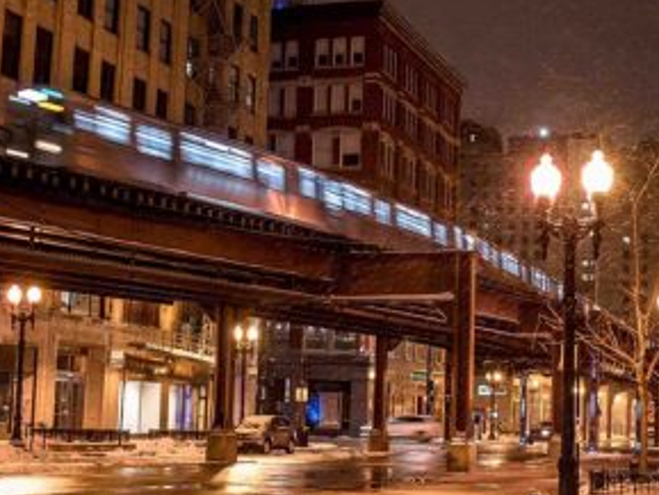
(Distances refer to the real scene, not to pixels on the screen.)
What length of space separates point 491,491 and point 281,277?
14.8 meters

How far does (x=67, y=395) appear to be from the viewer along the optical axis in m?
58.0

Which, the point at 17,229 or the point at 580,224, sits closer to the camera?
the point at 580,224

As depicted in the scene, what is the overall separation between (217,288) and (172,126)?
9.36 m

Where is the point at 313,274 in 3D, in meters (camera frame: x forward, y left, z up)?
(43.80, 0.54, -0.92)

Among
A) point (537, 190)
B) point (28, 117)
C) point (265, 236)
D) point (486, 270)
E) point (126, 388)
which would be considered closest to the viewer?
point (537, 190)

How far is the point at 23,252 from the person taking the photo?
121 feet

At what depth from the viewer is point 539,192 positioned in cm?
1959

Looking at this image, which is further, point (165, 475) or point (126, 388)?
point (126, 388)

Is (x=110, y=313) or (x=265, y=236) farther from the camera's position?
(x=110, y=313)

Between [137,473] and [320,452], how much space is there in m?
21.8

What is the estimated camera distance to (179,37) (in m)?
64.5

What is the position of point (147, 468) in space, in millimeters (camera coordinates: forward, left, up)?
(36903, 5173, -6267)

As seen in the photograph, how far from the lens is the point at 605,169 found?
19.6 m

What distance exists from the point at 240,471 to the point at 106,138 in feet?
35.0

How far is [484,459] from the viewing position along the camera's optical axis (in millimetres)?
56503

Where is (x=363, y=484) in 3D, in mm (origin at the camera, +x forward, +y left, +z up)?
(32602, -847, -5907)

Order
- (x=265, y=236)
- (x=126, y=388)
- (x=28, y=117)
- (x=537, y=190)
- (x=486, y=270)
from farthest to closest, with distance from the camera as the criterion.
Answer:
(x=126, y=388) → (x=486, y=270) → (x=265, y=236) → (x=28, y=117) → (x=537, y=190)

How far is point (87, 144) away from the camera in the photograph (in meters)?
32.3

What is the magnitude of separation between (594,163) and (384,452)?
132ft

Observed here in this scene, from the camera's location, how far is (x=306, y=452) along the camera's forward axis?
178 ft

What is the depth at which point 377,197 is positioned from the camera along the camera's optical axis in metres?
44.7

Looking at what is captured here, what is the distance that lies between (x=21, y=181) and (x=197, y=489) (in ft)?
29.5
